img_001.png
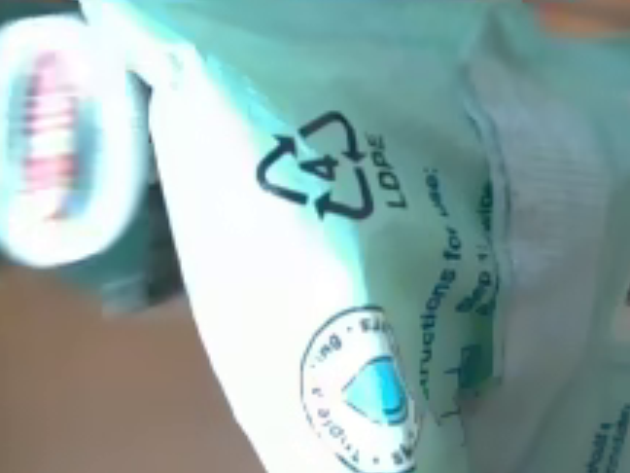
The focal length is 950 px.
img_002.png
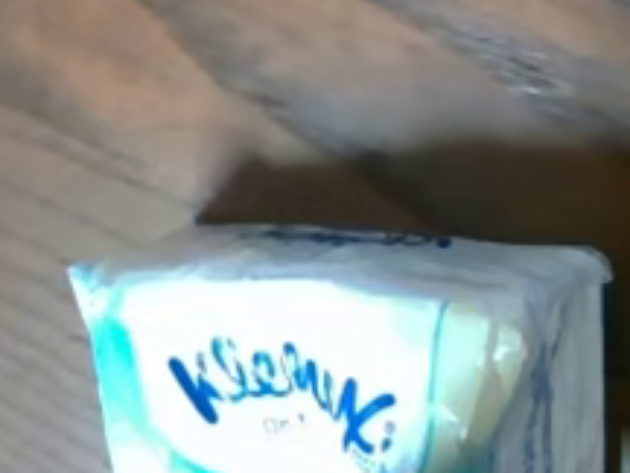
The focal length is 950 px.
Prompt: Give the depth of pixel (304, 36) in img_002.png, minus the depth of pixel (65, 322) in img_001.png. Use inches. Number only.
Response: -6.3

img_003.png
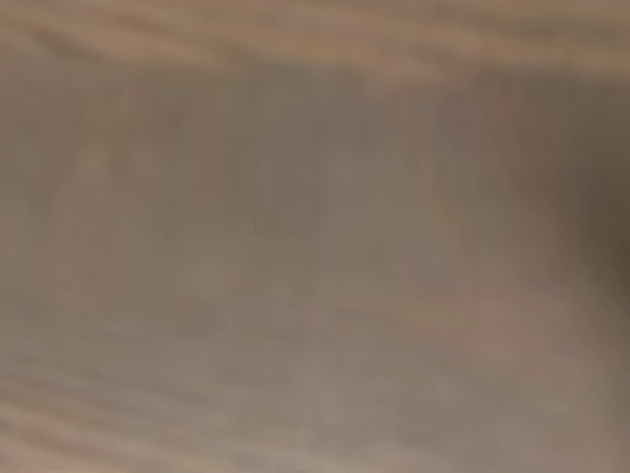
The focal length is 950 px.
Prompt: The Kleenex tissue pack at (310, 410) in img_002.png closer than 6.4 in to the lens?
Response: yes

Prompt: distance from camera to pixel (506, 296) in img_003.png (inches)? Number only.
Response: 13.8

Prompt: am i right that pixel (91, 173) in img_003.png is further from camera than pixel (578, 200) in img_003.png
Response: yes

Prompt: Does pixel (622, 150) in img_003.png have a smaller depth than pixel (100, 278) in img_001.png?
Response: no

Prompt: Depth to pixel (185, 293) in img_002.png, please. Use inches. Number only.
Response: 3.7

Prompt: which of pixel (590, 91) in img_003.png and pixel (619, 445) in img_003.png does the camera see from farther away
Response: pixel (590, 91) in img_003.png

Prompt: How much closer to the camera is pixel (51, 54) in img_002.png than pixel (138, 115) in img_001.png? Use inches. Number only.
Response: 2.9

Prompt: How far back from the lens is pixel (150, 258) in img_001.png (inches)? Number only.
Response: 8.2

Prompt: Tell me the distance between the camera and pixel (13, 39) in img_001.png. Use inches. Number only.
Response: 8.8

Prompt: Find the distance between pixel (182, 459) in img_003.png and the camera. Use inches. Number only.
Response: 14.1

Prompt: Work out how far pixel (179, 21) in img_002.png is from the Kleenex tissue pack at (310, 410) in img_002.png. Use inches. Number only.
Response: 2.1

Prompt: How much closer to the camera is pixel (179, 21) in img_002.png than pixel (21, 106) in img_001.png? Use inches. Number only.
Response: 4.3

